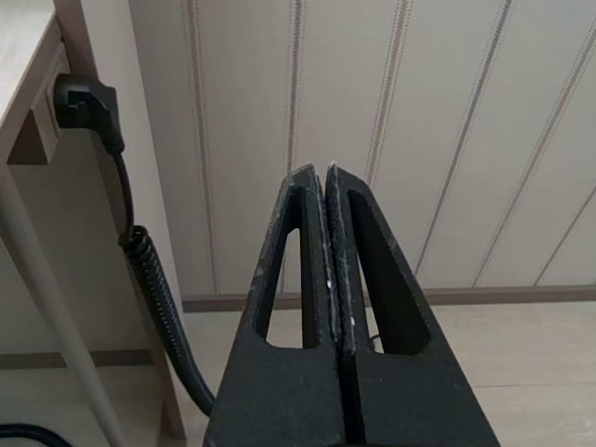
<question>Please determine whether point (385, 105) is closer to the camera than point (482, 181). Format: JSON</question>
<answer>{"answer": true}</answer>
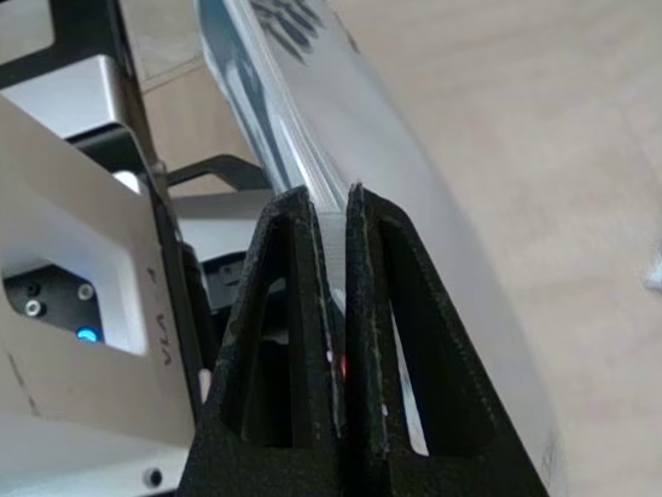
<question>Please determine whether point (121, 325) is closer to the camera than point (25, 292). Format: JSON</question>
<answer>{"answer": true}</answer>
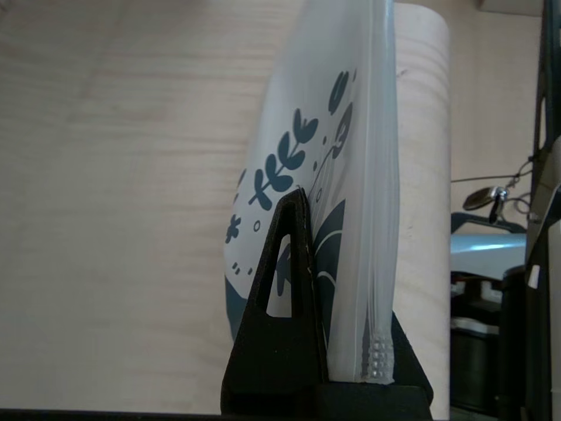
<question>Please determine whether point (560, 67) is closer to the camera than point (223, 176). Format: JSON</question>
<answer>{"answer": false}</answer>
